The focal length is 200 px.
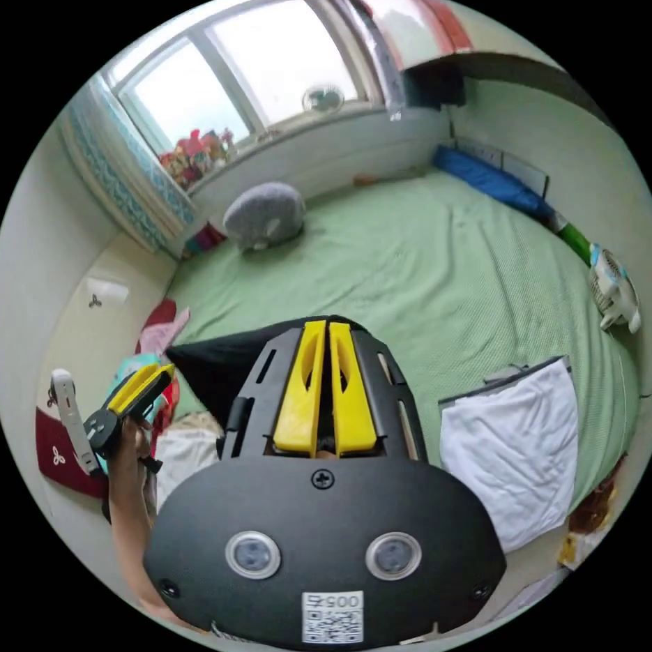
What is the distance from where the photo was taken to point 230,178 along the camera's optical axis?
0.931 m

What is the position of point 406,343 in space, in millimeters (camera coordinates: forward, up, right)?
(446, -41, 194)

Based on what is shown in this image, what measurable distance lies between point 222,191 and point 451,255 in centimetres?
132.3

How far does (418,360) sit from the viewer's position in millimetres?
415

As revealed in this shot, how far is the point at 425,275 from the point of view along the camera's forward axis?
52.9 cm

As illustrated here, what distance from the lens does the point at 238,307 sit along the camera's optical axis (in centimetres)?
76.5

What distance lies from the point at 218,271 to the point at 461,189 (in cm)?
139.5

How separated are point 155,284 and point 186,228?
45.8 cm

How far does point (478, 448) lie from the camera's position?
0.235m

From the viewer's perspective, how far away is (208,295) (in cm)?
92.1

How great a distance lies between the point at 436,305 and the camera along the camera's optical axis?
466 millimetres

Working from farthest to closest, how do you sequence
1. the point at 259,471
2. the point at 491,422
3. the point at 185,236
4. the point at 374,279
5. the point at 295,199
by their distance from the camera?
the point at 185,236 → the point at 295,199 → the point at 374,279 → the point at 491,422 → the point at 259,471

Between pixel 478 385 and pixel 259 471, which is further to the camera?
pixel 478 385

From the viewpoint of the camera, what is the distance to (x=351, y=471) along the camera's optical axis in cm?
4.6

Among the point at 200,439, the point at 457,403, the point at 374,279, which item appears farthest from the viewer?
the point at 374,279

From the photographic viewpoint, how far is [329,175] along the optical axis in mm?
1014

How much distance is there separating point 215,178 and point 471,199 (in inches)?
56.15

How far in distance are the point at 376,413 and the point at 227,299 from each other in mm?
912

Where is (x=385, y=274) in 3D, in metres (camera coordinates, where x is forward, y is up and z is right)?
(0.587, 0.162, 0.186)

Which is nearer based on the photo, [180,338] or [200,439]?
[200,439]

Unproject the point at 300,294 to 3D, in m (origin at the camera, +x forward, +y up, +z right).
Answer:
(0.674, 0.109, -0.087)

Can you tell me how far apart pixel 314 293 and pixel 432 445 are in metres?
0.548

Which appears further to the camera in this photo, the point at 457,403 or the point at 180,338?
the point at 180,338
